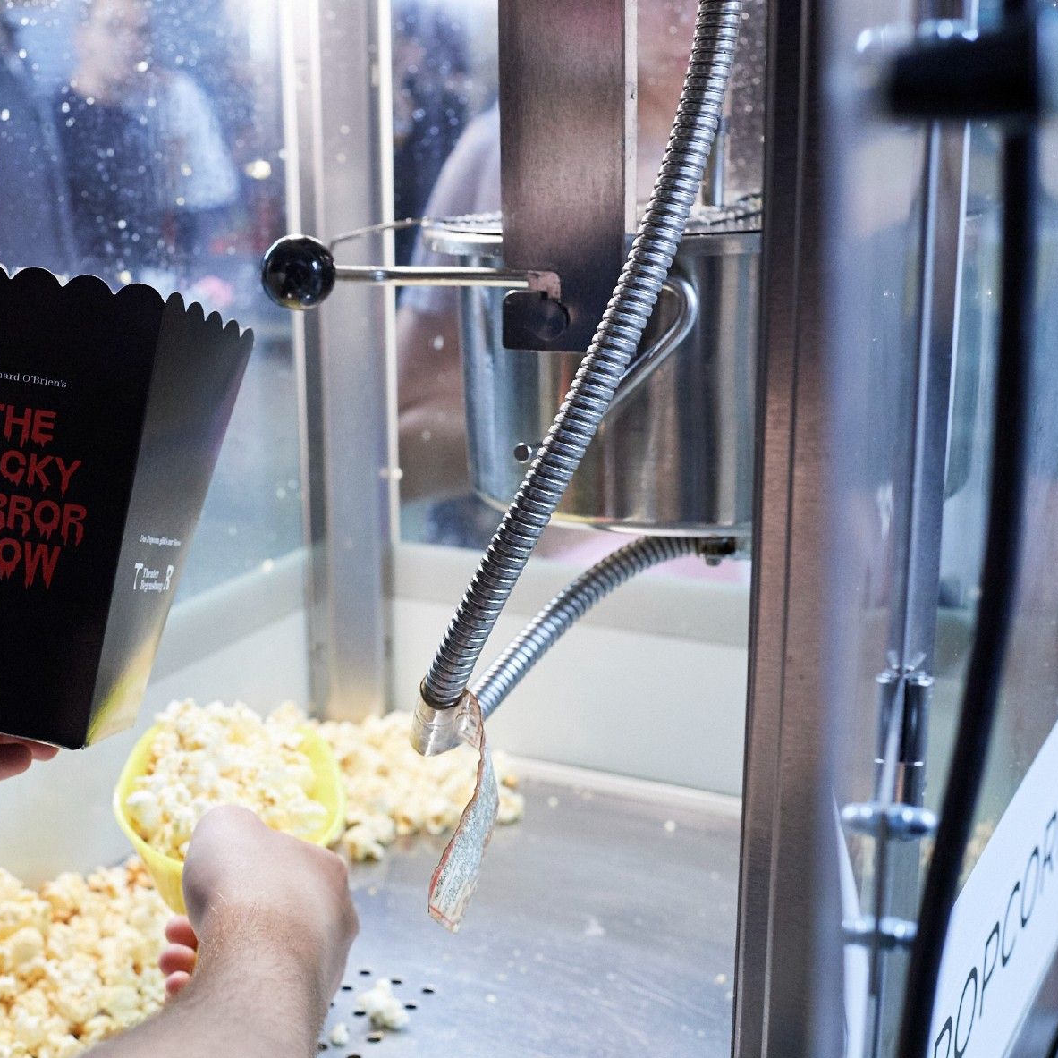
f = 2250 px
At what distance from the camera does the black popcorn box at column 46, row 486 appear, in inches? 35.2 inches
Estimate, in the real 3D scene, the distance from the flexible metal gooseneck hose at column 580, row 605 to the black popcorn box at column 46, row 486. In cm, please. 31.5 centimeters
